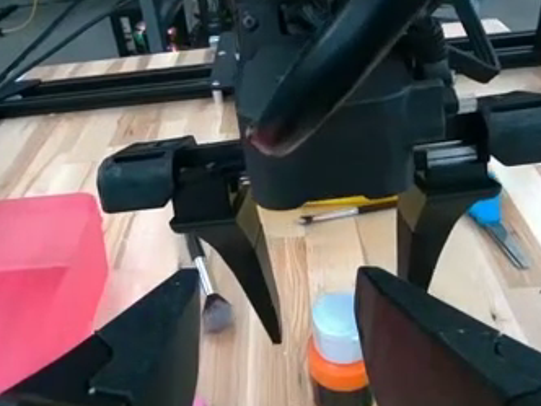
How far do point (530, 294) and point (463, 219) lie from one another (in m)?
0.090

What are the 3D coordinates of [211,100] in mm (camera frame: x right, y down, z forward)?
(-78, -134, 686)

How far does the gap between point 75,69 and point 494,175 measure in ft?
2.098

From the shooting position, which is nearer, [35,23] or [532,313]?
[532,313]

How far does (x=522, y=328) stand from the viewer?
35.4cm

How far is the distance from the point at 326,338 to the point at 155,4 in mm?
2059

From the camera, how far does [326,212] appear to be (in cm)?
47.0

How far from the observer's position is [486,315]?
365mm

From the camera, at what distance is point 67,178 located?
0.563m

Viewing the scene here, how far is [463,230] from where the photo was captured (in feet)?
1.435

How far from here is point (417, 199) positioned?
212 millimetres

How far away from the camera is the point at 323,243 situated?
0.440 metres

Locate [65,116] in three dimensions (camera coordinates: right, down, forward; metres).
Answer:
(-0.276, -0.116, 0.693)

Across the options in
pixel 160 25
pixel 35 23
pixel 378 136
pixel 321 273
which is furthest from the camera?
pixel 35 23

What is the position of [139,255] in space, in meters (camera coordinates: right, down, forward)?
(-0.113, 0.045, 0.448)

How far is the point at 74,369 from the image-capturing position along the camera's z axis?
6.2cm

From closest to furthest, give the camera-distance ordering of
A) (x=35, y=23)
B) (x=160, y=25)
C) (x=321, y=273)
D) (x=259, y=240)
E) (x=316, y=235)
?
1. (x=259, y=240)
2. (x=321, y=273)
3. (x=316, y=235)
4. (x=160, y=25)
5. (x=35, y=23)

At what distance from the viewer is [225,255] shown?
0.743 ft

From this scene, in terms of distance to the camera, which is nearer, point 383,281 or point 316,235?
point 383,281

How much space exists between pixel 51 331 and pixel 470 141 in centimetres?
25.0

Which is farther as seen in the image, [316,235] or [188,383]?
[316,235]

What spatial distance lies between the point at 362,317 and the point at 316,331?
147mm

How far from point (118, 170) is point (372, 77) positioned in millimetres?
110
